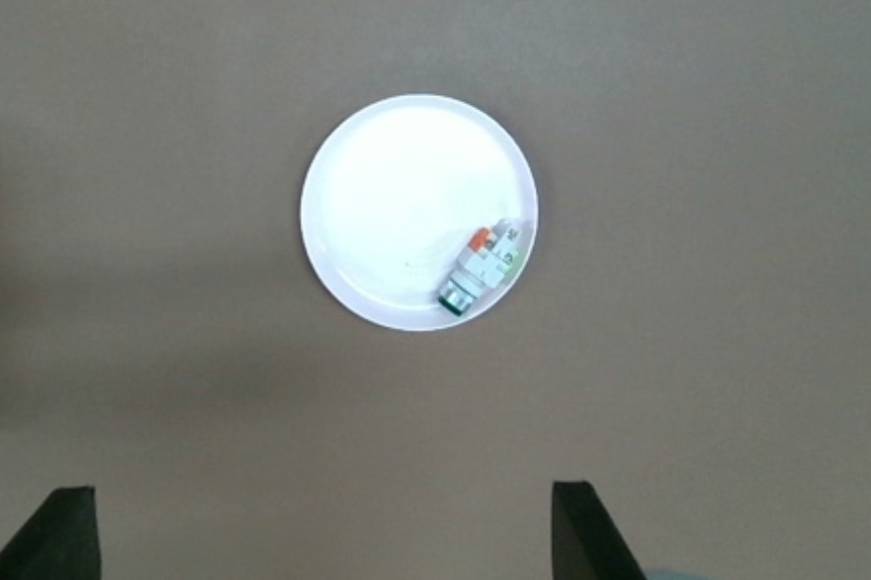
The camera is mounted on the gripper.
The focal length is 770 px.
(1) will need to grip the plate at pixel (417, 174), how wide is it
(Unit: centimeters)
Solution: 18.4
(2) Say the depth of the plate at pixel (417, 174). (Unit: centimeters)
Solution: 61.1
